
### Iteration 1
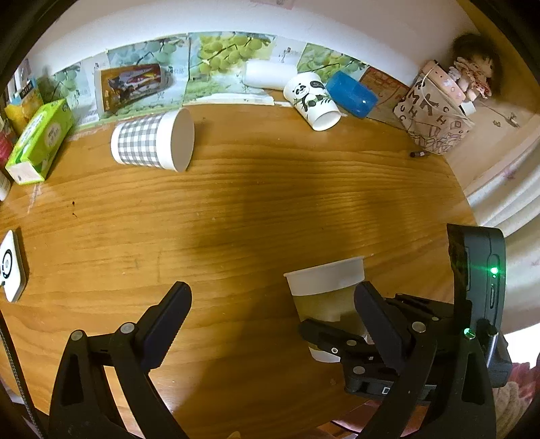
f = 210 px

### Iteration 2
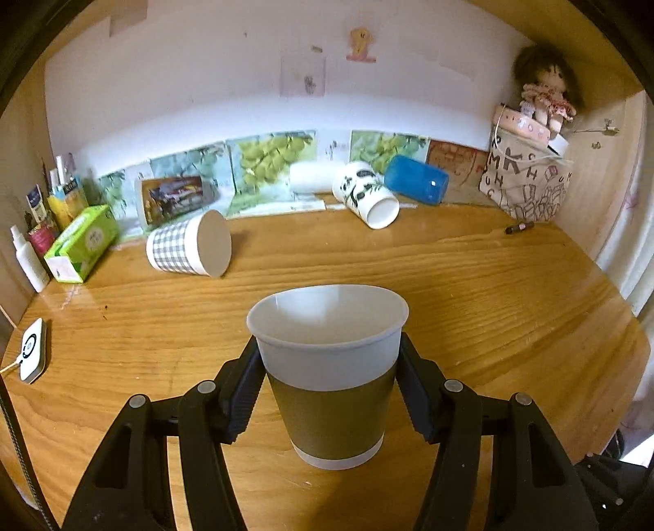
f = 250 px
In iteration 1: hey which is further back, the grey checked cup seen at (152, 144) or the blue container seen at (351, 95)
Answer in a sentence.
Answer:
Ranking the grey checked cup seen at (152, 144) and the blue container seen at (351, 95) by depth, the farther comes out as the blue container.
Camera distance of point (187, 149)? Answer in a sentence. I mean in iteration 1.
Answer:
Point (187, 149) appears at a camera distance of 21.3 centimetres.
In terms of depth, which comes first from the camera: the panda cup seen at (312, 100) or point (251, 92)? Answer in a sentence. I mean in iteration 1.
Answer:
Between the panda cup seen at (312, 100) and point (251, 92), the lens is nearest to the panda cup seen at (312, 100).
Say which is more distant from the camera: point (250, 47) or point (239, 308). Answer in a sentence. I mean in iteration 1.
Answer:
Of point (250, 47) and point (239, 308), the one with the larger depth is point (250, 47).
